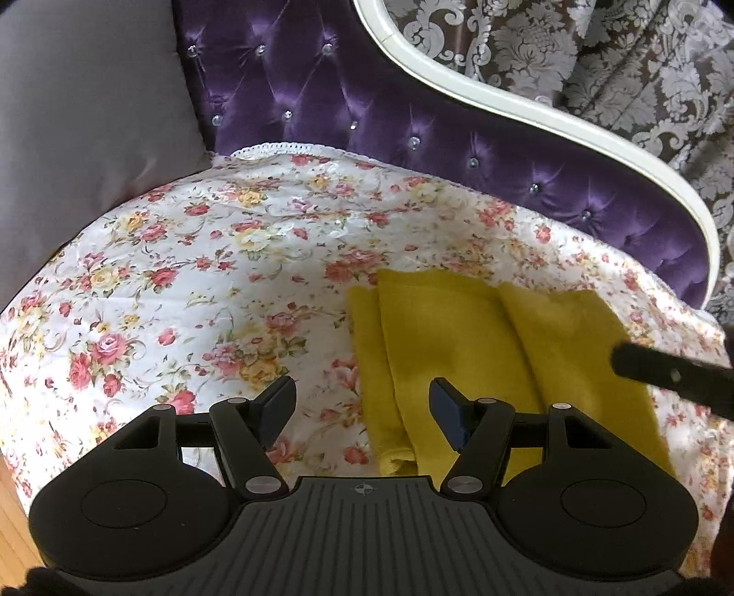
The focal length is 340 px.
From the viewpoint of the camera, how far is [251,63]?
371 mm

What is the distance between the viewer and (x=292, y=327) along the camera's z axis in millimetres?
233

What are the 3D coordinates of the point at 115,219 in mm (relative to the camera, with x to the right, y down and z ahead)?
(-238, -83, 260)

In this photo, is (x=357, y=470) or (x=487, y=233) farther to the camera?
(x=487, y=233)

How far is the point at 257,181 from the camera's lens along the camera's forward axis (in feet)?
1.199

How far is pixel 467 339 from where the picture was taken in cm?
23.5

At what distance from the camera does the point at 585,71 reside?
33.9cm

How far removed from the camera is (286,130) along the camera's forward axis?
44.3cm

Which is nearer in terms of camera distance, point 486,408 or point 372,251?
point 486,408

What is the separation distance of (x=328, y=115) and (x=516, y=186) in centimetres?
28.6

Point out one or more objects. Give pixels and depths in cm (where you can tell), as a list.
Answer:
- floral bedspread (193,257): 25.8 cm
- grey cushion (83,138)
- purple tufted sofa (330,92): 40.9 cm

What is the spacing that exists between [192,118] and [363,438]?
377mm

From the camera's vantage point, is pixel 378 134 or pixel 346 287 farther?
pixel 378 134

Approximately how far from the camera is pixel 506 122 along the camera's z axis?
40.1cm

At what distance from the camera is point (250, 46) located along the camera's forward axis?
354mm

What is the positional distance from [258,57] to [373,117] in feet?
0.621

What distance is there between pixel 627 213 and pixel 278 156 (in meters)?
0.516

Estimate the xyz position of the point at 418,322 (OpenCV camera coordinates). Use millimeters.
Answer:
(40, 12, 238)
